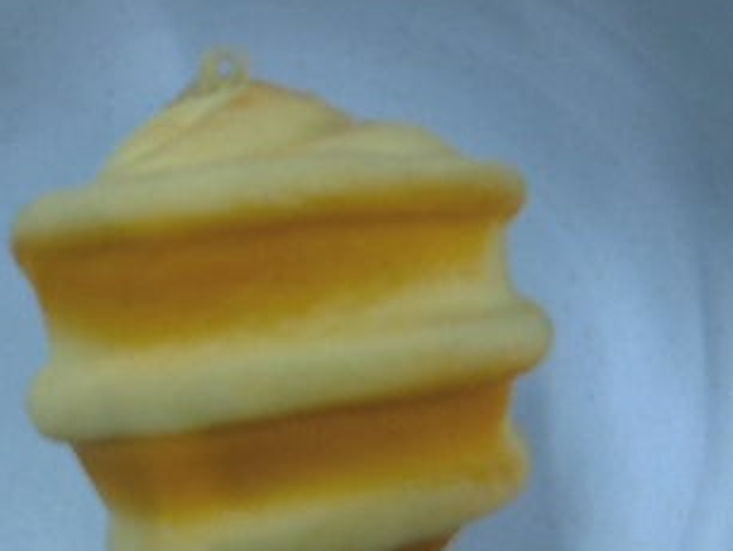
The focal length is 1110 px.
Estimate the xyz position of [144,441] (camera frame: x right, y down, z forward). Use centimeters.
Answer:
(-2.1, 1.6, 10.7)

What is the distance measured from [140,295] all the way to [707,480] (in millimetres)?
126

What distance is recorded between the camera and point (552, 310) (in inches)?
7.66

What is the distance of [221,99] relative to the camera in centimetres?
12.1

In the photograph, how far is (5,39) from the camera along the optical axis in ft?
0.536

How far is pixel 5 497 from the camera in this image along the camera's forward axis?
0.630 ft

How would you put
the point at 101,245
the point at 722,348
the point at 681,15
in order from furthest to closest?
1. the point at 722,348
2. the point at 681,15
3. the point at 101,245

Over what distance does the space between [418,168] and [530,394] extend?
0.092m

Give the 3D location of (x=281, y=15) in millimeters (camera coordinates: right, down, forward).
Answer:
(-13, -41, 174)

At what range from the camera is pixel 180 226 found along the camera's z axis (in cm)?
10.5

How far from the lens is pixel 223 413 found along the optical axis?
107 millimetres

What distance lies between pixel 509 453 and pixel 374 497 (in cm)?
1.7

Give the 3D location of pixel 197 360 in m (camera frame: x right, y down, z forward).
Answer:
(-0.016, 0.008, 0.107)

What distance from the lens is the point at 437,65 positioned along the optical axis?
18.1cm

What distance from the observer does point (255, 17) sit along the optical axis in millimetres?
174

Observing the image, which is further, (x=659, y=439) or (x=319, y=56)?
(x=659, y=439)

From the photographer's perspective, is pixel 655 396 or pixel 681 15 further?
pixel 655 396

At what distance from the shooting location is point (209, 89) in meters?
0.124

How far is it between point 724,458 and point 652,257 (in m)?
0.036

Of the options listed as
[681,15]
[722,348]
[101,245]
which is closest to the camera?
[101,245]

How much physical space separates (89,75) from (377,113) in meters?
0.047

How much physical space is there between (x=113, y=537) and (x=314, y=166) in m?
0.043
